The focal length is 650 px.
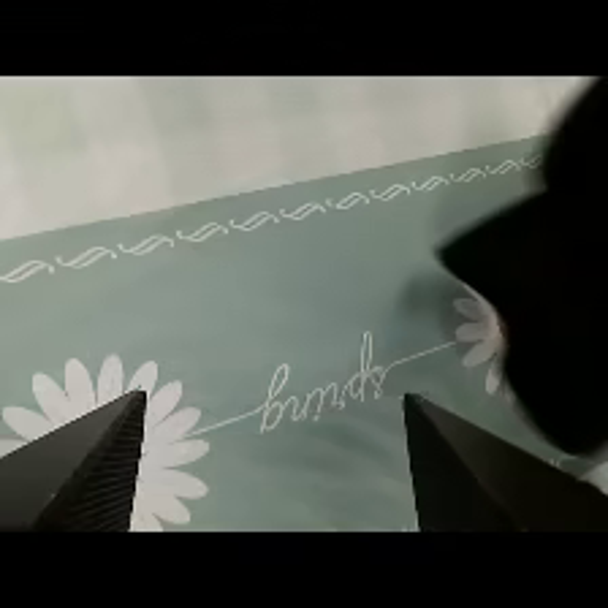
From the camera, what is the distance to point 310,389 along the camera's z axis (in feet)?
1.350

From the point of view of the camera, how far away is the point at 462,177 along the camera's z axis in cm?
47.4

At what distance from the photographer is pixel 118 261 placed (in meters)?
0.367

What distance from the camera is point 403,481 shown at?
17.17 inches

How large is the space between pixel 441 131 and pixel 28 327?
310 millimetres

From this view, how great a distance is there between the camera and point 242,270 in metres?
0.399

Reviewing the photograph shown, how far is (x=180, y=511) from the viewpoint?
1.219ft

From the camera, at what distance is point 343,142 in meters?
0.434

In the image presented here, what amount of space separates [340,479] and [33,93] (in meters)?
0.290

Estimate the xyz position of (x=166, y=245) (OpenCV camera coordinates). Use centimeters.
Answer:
(-6.8, -4.0, 38.0)

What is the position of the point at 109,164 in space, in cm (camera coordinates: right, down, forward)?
(-9.8, -8.5, 36.9)

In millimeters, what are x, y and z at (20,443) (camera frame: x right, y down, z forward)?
(-137, 67, 339)

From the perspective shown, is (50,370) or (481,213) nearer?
(50,370)

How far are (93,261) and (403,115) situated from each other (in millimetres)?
237

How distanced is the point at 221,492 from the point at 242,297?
11.7 cm

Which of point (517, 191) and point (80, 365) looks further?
point (517, 191)

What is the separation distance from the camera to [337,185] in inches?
16.95

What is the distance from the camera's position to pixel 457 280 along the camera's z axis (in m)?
0.466

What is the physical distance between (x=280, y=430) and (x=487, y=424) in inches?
6.42

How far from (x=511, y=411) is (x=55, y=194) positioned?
0.345 m
